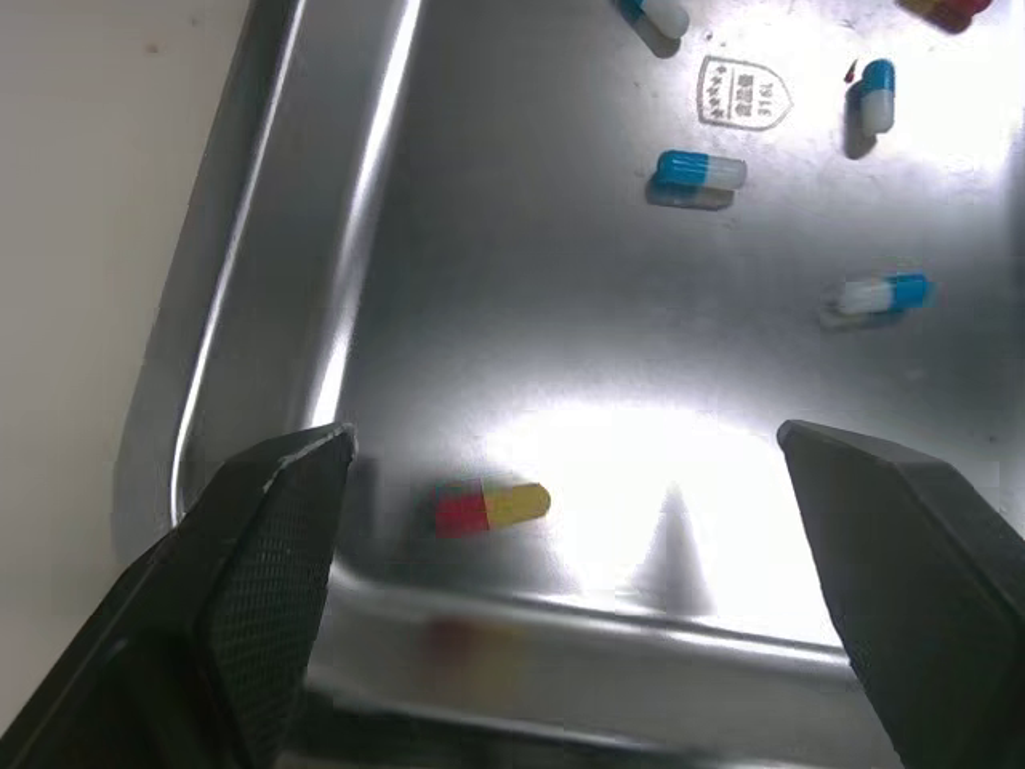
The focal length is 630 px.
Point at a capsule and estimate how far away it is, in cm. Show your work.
Position in the image: (681, 169)
Edge pixels: (658, 167), (747, 173)
Apparent size = √((747 − 658)² + (173 − 167)²) = 89 px
True size ≈ 2.1 cm
Distance = focal length × true size / apparent size = 630 × 2.1 / 89 = 14.9 cm
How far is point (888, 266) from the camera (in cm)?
14.0
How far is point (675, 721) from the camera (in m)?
0.102
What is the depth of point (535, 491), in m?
0.122
